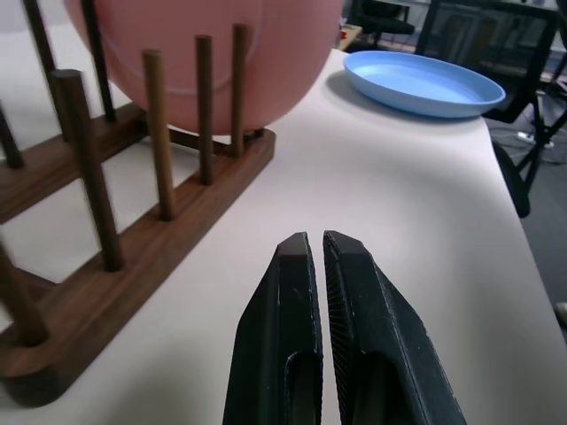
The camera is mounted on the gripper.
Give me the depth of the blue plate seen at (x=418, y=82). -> 46.4 centimetres
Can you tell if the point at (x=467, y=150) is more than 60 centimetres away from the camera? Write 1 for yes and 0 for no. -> 0
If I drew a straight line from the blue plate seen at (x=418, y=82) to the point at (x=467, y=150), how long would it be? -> 17.2 centimetres
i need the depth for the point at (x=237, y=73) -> 19.9 centimetres
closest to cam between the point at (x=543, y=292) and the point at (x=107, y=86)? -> the point at (x=543, y=292)
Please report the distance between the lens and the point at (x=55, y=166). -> 21.3 centimetres
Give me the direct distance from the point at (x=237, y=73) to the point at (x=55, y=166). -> 12.7 centimetres
